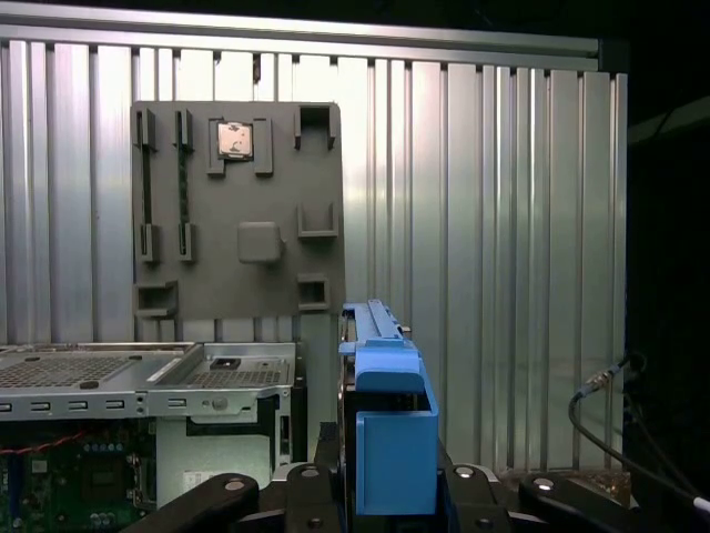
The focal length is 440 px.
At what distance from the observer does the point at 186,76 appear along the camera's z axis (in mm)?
442

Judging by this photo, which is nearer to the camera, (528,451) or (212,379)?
(212,379)

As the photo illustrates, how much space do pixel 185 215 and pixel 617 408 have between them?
1.719 ft

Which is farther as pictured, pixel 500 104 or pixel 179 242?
pixel 500 104

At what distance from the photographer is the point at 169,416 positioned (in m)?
0.291

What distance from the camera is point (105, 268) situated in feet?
1.434

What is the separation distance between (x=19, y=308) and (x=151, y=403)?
25.6 cm

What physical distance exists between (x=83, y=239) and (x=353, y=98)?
0.310 meters

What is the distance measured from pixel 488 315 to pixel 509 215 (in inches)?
4.46

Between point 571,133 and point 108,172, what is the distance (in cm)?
49.9

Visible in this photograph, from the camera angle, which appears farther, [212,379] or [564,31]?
[564,31]

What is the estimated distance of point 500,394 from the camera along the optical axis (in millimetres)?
488

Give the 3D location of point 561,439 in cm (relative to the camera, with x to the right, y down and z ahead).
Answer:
(23.7, 19.1, 49.8)

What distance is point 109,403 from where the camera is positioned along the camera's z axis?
0.274m

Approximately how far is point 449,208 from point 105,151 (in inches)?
14.11

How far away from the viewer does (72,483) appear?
0.419 meters

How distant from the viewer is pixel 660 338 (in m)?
1.416

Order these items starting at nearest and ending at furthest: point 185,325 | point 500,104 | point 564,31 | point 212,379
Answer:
point 212,379, point 185,325, point 500,104, point 564,31

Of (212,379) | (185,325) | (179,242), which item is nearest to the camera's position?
(212,379)

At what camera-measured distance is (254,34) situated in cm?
45.1

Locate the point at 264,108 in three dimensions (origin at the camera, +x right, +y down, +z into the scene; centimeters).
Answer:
(-9.2, -16.7, 44.4)

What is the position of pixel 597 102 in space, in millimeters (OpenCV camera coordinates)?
(276, -193, 495)

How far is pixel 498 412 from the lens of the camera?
48.9cm
